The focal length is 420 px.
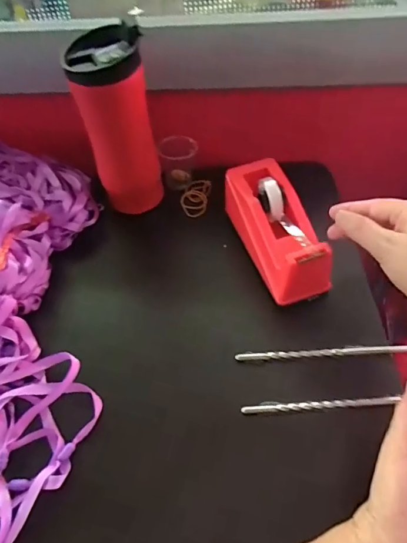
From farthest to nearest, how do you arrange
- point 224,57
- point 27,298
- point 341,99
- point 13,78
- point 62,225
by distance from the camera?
point 13,78 → point 224,57 → point 341,99 → point 62,225 → point 27,298

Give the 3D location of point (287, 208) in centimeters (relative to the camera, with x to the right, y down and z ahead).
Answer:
(8.6, -6.4, 42.3)

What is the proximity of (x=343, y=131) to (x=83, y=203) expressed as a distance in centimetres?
34.9

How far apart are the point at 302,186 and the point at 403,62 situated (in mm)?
323

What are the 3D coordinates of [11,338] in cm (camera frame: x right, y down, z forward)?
(-18.6, 6.5, 40.1)

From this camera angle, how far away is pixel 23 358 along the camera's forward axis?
39.1 centimetres

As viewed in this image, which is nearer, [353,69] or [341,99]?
[341,99]

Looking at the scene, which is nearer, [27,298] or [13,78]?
[27,298]

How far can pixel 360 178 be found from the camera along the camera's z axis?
0.573 meters

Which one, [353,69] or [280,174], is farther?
[353,69]

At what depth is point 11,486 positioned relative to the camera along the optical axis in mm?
338

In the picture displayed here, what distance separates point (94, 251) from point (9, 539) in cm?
31.0

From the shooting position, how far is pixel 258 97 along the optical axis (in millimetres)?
511

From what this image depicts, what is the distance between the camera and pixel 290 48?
2.324 feet

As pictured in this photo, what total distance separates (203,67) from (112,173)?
361mm

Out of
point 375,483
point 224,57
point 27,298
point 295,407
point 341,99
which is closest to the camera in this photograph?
point 375,483

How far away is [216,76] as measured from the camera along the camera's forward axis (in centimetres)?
73.2

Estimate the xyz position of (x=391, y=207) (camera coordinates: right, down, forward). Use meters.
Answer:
(0.151, -0.052, 0.333)

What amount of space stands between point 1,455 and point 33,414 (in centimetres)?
3.8

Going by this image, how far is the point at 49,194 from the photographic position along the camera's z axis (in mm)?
500

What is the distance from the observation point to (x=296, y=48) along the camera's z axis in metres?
0.709

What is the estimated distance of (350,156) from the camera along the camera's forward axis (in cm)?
56.3

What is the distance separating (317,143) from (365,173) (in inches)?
3.19
